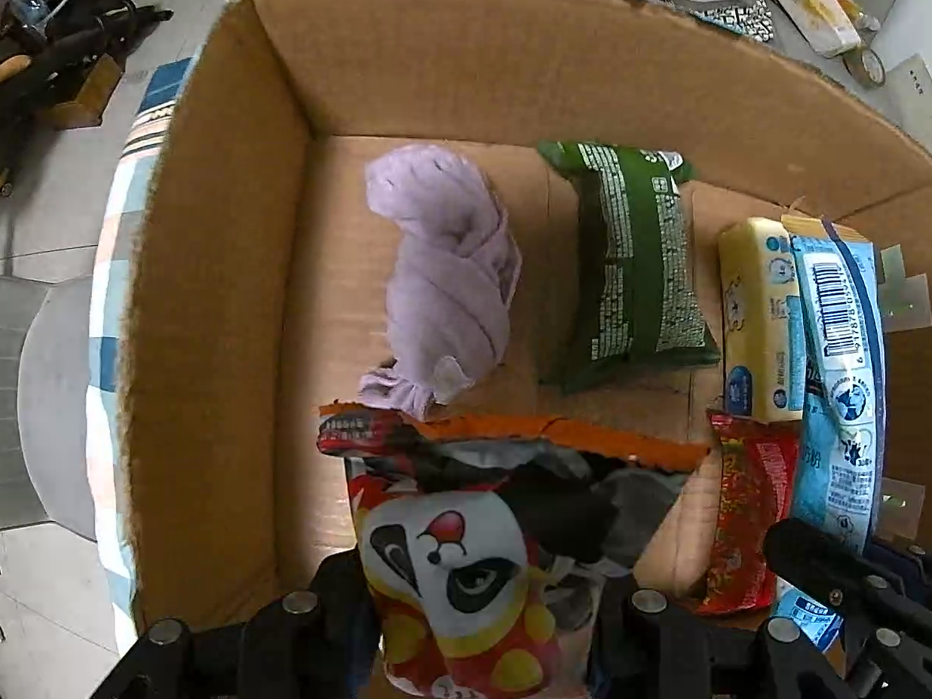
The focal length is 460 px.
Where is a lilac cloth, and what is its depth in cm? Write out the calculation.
Pixel: (451, 285)
Edges: (389, 281), (515, 285)
Size in the image = √((515 - 389)² + (285 - 281)²) = 126 px
Actual size ≈ 4.8 cm
Depth = focal length · actual size / size in the image = 460 · 4.8 / 126 = 17.5 cm
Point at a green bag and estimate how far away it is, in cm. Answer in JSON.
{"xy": [639, 312], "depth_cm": 17.5}
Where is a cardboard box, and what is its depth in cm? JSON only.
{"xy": [259, 316], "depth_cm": 17.0}
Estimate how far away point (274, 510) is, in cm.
19.4
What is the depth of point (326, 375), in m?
0.200
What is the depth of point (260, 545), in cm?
17.7
